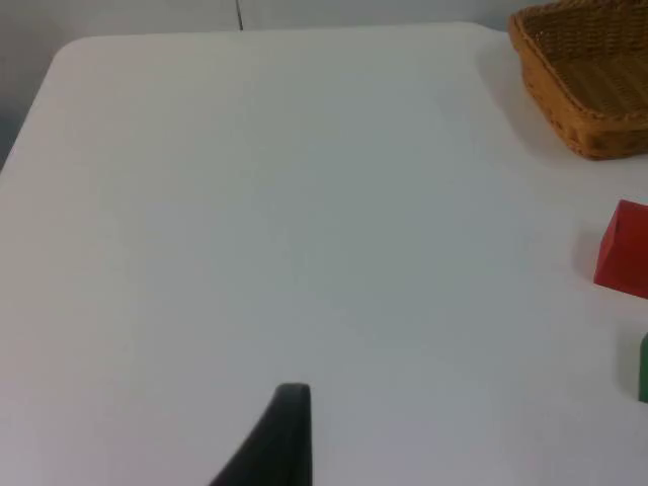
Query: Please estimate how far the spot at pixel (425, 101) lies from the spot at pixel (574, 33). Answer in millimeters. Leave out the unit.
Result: 166
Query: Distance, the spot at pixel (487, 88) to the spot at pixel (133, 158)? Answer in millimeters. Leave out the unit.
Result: 366
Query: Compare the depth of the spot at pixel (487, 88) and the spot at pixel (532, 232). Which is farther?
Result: spot at pixel (487, 88)
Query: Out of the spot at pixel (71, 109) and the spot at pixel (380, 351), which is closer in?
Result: spot at pixel (380, 351)
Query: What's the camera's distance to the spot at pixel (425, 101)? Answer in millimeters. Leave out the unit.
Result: 642
